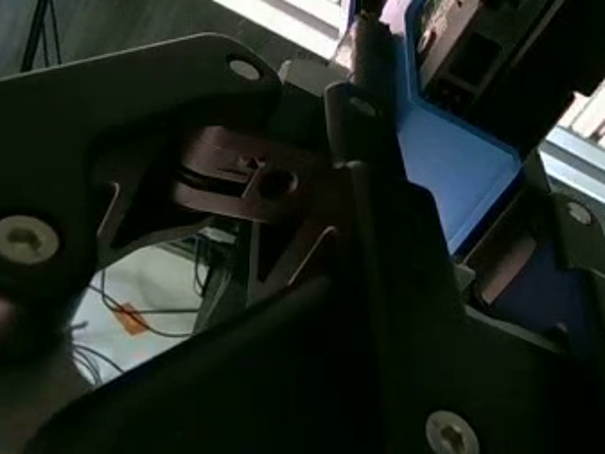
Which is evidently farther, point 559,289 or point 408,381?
point 559,289

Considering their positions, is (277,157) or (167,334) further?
(167,334)

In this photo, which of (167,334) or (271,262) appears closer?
(271,262)

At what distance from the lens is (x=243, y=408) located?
0.226 feet

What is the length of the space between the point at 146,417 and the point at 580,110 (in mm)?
453

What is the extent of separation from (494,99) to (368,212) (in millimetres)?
46

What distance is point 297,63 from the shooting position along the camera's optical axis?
0.407ft

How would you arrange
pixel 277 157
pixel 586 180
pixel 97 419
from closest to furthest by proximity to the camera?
pixel 97 419 → pixel 277 157 → pixel 586 180

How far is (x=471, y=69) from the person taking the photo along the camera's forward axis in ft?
0.393

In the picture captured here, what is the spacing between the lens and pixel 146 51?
0.102 meters

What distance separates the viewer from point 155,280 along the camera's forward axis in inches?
60.00

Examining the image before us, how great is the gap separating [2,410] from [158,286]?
58.64 inches

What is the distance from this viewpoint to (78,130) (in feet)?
0.282

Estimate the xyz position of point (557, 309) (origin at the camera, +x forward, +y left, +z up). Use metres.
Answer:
(0.102, -0.037, -0.012)

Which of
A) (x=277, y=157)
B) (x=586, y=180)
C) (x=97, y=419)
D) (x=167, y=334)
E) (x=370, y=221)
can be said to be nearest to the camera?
(x=97, y=419)

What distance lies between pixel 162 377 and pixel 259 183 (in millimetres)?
47

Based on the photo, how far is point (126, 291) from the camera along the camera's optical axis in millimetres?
1556

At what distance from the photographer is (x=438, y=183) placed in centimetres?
13.0

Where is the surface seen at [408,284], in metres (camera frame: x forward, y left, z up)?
(0.082, -0.012, -0.007)

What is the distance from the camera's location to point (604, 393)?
0.270 feet

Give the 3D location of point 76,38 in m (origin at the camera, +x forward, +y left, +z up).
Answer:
(1.368, 0.427, 0.359)

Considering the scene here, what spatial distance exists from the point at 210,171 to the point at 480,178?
50mm
